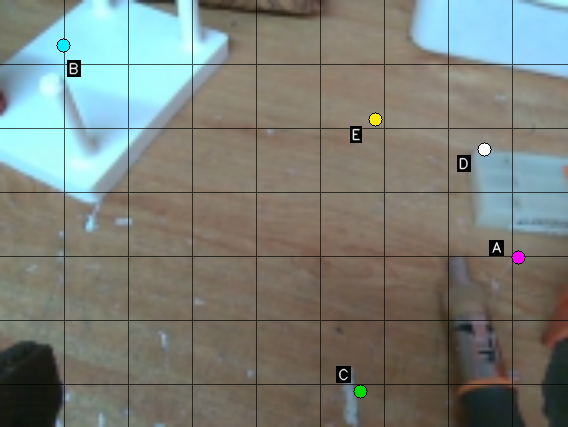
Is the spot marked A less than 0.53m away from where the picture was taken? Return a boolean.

True

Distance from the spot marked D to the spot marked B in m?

0.303

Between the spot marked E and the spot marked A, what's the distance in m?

0.130

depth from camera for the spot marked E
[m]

0.355

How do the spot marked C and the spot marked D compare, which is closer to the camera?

spot marked C

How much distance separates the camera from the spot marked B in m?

0.365

